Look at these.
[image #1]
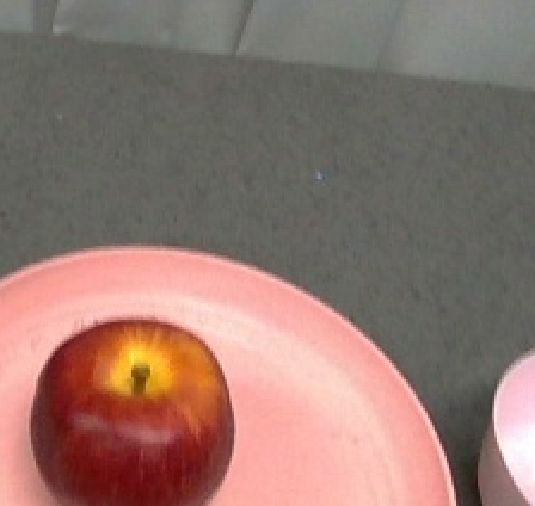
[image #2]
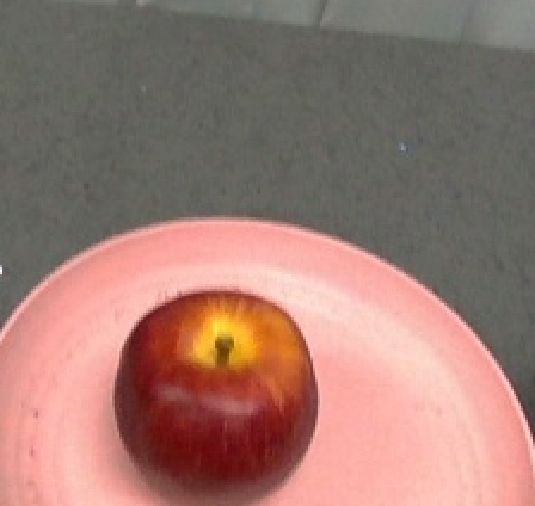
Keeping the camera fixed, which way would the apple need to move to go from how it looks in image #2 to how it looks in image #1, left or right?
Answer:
left
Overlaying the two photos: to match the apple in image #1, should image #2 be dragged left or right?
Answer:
left
